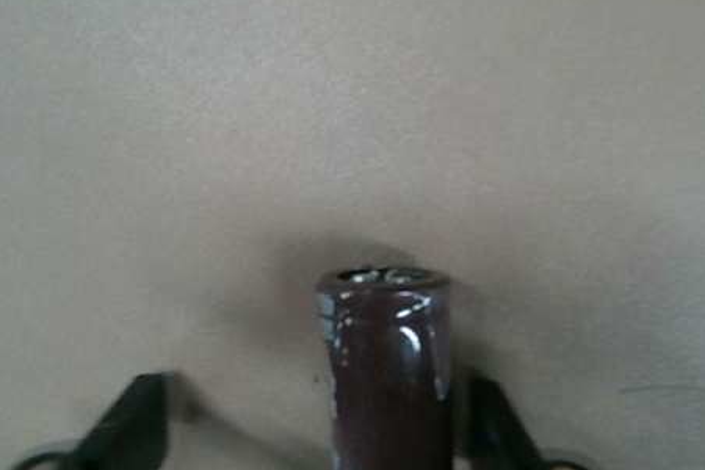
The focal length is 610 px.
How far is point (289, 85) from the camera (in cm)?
15.1
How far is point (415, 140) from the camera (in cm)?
14.8
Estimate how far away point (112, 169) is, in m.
0.155
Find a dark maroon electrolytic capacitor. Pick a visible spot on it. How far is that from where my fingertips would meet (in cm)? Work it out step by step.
Where the fingertips would meet: at (316, 417), depth ≈ 16.4 cm
Dark maroon electrolytic capacitor: at (389, 419), depth ≈ 12.4 cm
Ahead = object depth - fingertip depth = 12.4 - 16.4 = -4.0 cm
Right of the fingertips ≈ 1.7 cm
Down from the fingertips ≈ -1.5 cm
Straight-line distance = √(ahead² + right² + down²) = √((-4.0)² + 1.7² + (-1.5)²) = 4.6 cm
